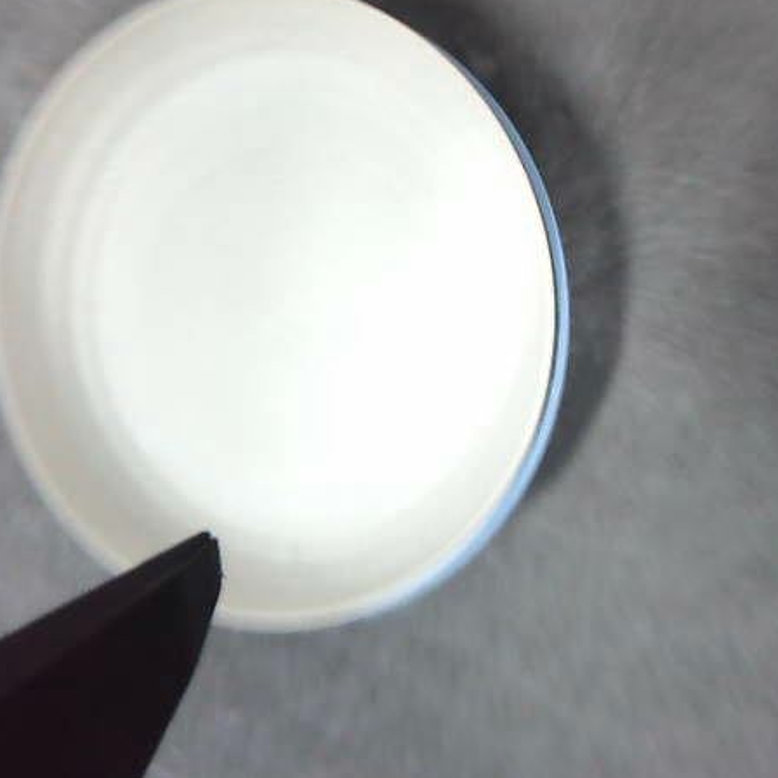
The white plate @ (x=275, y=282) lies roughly 0.176 meters from the fingertips.
